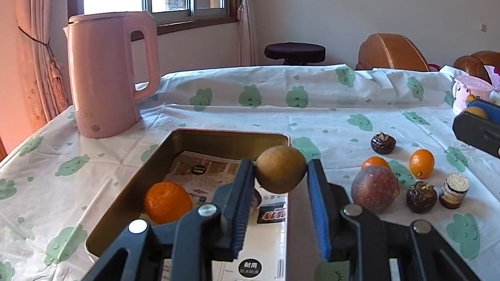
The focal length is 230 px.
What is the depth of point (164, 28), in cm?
131.3
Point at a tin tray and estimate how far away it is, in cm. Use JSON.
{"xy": [237, 145], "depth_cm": 28.0}
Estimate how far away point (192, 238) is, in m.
0.06
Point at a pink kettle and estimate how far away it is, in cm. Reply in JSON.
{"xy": [106, 97], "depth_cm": 31.6}
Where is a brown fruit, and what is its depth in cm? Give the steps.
Position in the image: (281, 165)
Opposite edges: (280, 145), (280, 193)
Span in pixels = 193 − 145 = 48 px
Physical span ≈ 2.5 cm
Distance from the camera = focal length × physical span / span in pixels = 230 × 2.5 / 48 = 12.0 cm
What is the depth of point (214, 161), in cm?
28.4
